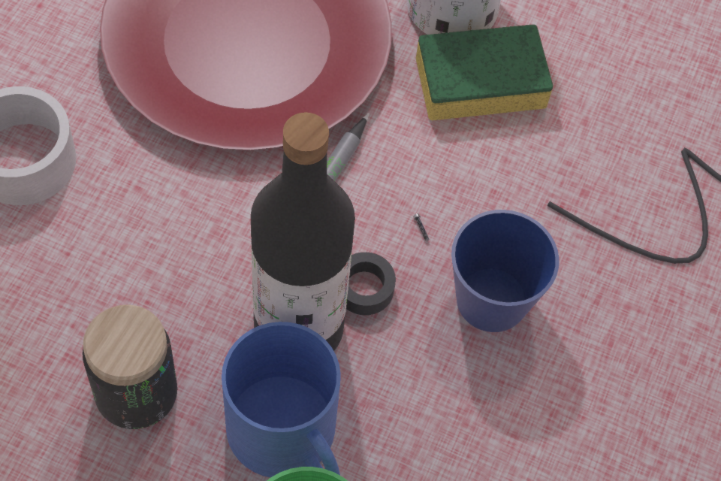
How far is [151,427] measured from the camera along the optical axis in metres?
1.13

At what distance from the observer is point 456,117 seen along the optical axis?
1.28m

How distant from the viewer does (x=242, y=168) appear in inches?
49.12

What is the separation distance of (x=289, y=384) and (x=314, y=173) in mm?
269

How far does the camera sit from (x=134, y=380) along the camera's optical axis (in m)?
1.04

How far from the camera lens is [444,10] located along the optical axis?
128.0cm

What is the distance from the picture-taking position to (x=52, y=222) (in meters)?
1.21

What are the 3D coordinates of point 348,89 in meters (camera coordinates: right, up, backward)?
(-0.011, 0.137, -1.273)

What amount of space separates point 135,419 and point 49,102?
11.71 inches

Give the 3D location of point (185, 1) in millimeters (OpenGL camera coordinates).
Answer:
(-166, 227, -1327)

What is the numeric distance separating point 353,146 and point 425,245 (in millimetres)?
112

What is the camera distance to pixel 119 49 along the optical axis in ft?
4.19

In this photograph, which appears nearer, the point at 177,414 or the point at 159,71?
the point at 177,414

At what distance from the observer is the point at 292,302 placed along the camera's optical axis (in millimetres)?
1054

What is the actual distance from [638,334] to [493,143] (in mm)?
221

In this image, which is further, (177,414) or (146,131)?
(146,131)

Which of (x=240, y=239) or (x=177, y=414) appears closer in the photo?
(x=177, y=414)
